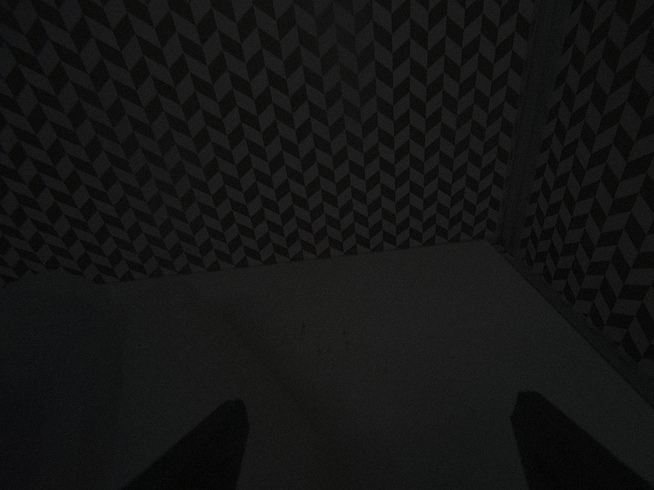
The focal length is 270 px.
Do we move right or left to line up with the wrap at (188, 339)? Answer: Left.
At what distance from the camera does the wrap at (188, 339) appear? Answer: 22.1cm.
